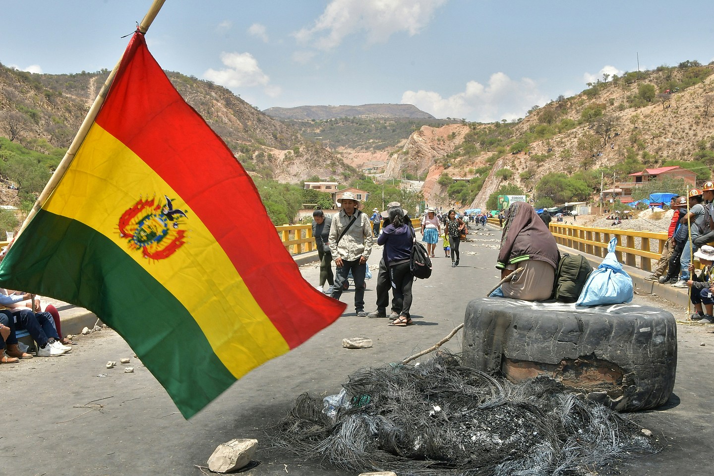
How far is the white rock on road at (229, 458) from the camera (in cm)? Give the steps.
Opposite edges: (207, 464), (257, 443)
Actual size: about 32.2 cm
Size in the image = sqrt((257 - 207)^2 + (464 - 443)^2) = 54 px
Focal length: about 600 px
Depth = focal length * actual size / size in the image = 600 * 32.2 / 54 = 357.8 cm
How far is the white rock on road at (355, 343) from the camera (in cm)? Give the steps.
Opposite edges: (342, 343), (372, 343)
Actual size: about 35.8 cm
Size in the image = 372 - 342 = 30 px
Depth = focal length * actual size / size in the image = 600 * 35.8 / 30 = 716.0 cm
